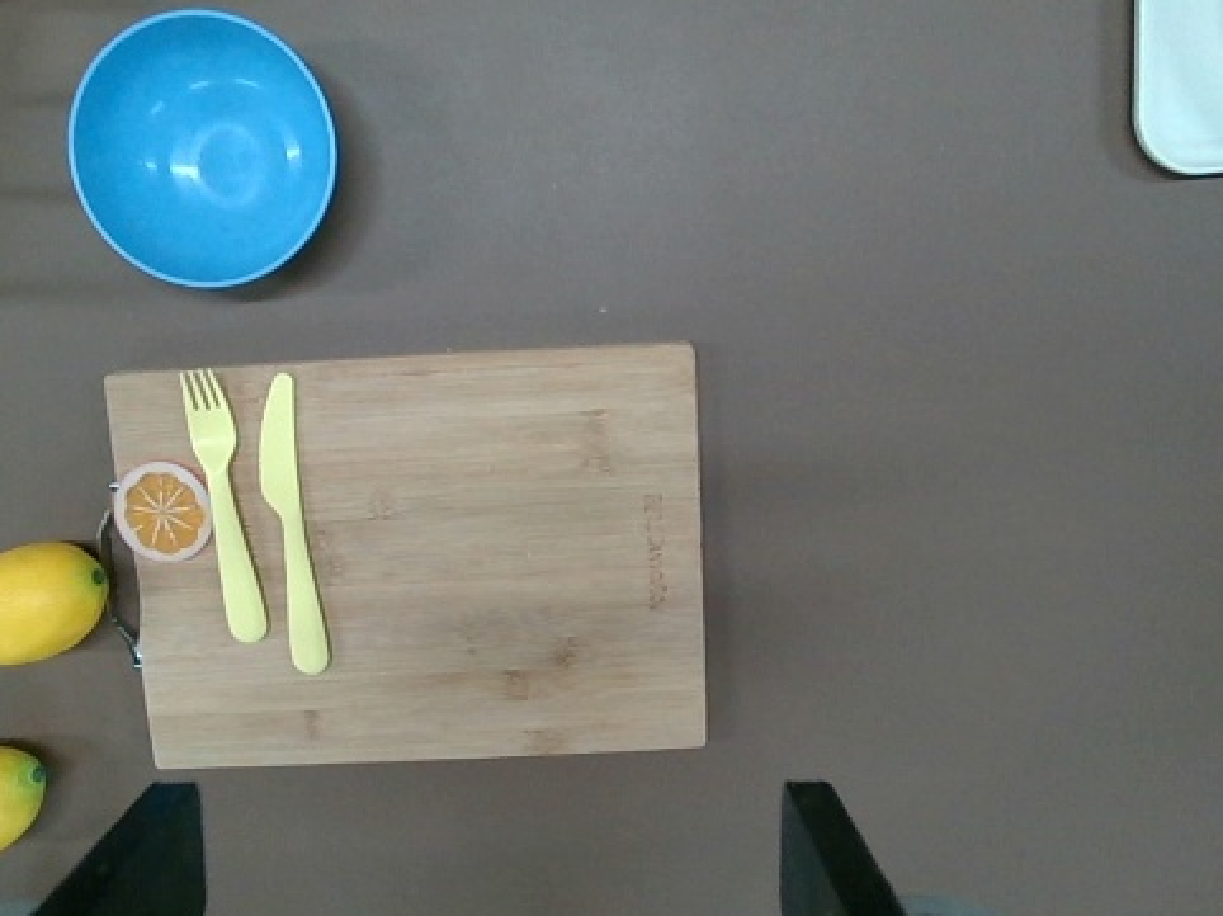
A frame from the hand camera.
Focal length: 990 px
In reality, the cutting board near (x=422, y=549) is 32.5 centimetres wide.
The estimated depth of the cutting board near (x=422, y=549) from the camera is 56.1 centimetres.
